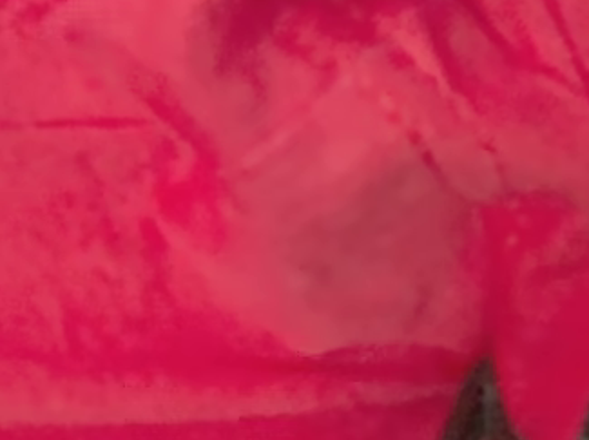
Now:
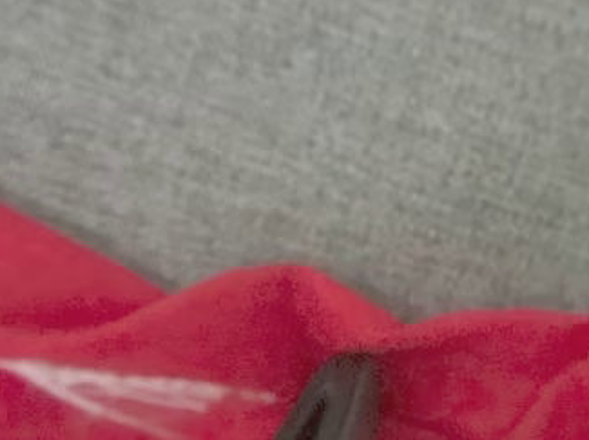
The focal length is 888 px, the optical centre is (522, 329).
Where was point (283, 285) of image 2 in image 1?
moved
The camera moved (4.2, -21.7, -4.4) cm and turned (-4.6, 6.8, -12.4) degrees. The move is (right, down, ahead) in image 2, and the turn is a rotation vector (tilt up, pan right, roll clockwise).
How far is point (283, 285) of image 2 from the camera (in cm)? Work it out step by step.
Match in image 1: it moved, so can't triangulate
Depth ≈ 9.4 cm
